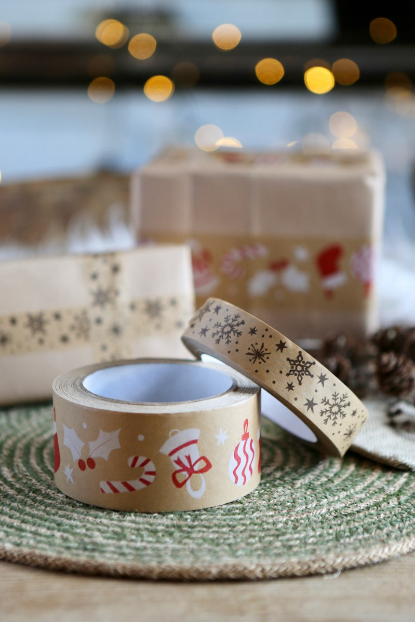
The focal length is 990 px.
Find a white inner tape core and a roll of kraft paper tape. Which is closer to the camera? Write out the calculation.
White inner tape core: at (158, 382), depth ≈ 53.6 cm
Roll of kraft paper tape: at (156, 435), depth ≈ 45.0 cm
Compare the depths: 45.0 < 53.6
Closer: roll of kraft paper tape
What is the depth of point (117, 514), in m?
0.455
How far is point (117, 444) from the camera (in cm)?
45.2
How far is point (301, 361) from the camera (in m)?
0.465
